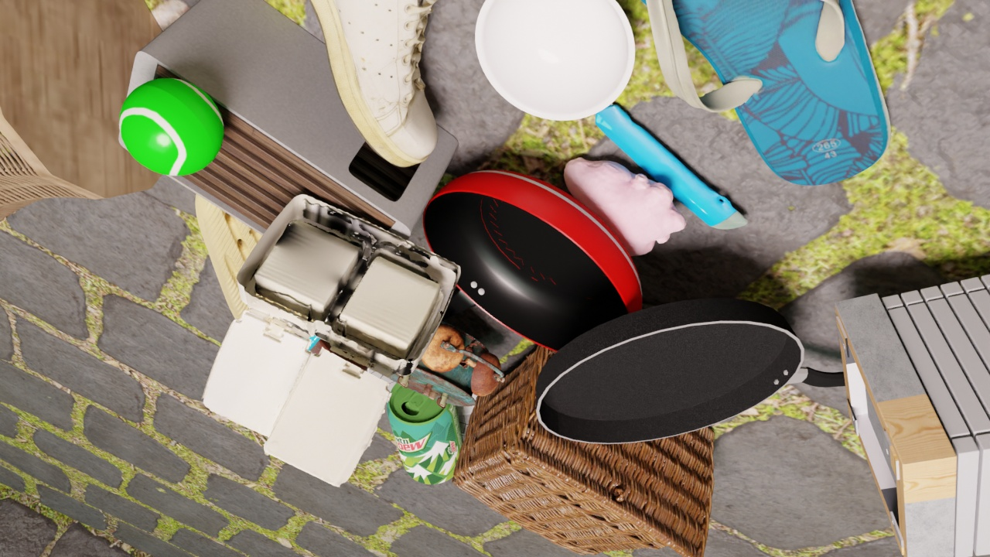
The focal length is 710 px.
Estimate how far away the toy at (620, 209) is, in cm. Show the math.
Endpoints: (578, 157), (663, 243)
Real span ≈ 9.9 cm
Apparent span = √((663 − 578)² + (243 − 157)²) = 121 px
Depth = focal length × real span / apparent span = 710 × 9.9 / 121 = 58.1 cm
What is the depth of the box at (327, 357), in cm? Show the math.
Endpoints: (195, 205), (441, 321)
Real span ≈ 19.9 cm
Apparent span = √((441 − 195)² + (321 − 205)²) = 272 px
Depth = focal length × real span / apparent span = 710 × 19.9 / 272 = 51.9 cm
